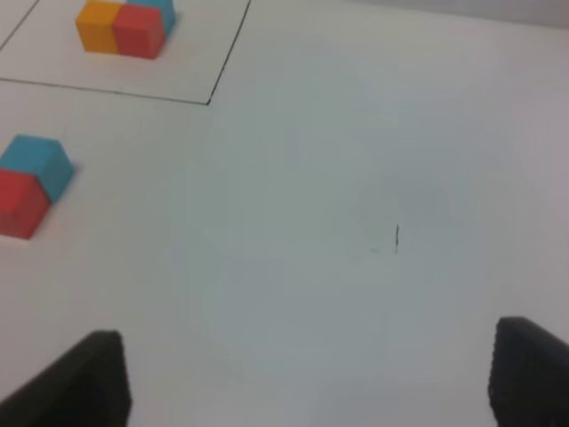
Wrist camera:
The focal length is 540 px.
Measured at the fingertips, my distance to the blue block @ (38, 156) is 0.415 m.
